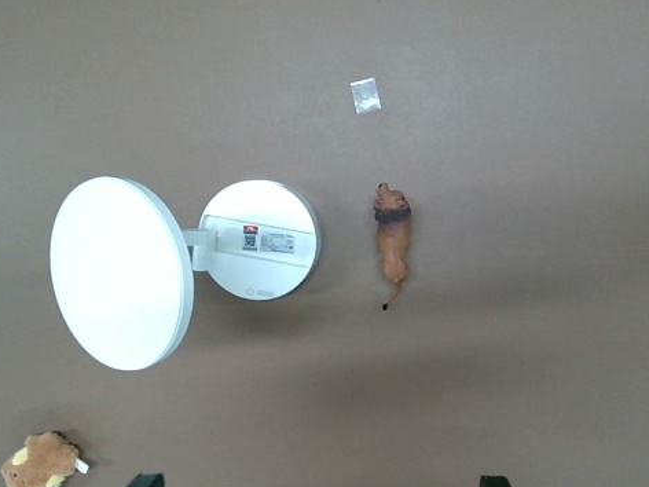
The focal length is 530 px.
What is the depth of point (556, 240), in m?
0.529
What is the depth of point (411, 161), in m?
0.524
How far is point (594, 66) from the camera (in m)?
0.497
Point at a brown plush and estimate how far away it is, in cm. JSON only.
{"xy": [40, 467], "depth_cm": 58.2}
